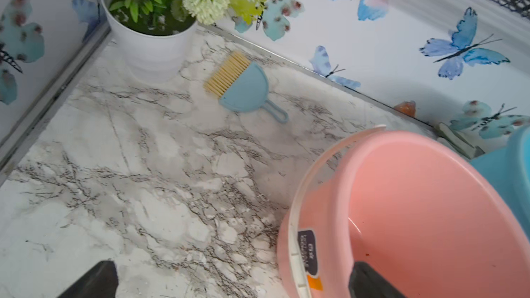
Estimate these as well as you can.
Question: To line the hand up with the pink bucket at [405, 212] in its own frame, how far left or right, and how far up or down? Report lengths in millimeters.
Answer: Go 231mm right and 138mm down.

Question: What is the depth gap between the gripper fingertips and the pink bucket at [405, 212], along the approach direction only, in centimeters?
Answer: 17.6cm forward.

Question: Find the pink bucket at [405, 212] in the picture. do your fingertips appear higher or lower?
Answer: In the picture, the fingertips appear lower than the pink bucket at [405, 212].

